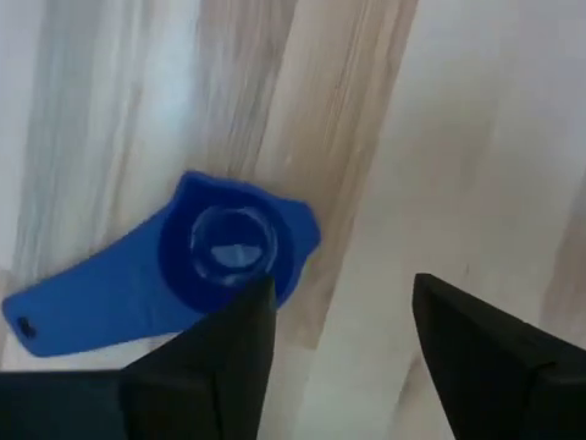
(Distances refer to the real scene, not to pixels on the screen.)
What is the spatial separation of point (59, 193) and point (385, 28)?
0.143 meters

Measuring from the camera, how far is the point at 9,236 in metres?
0.163

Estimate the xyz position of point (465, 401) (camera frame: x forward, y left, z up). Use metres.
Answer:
(0.076, -0.034, -0.036)

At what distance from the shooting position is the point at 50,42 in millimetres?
149

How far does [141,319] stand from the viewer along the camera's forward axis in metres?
0.149

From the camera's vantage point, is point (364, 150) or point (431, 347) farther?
point (364, 150)

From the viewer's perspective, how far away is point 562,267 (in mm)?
170

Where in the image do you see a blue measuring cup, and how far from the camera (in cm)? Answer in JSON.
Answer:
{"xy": [226, 249], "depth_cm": 14.9}

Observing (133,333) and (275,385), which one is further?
(275,385)

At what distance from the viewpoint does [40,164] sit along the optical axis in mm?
158

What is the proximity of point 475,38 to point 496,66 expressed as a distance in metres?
0.014

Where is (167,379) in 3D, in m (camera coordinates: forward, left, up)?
(0.043, 0.014, -0.017)

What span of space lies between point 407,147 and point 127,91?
0.111 meters

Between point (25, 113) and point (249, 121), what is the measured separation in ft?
0.280

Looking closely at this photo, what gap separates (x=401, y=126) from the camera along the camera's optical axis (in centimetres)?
15.7

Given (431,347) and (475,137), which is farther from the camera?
(475,137)

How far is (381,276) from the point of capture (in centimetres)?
17.0

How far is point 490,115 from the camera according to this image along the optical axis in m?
0.156
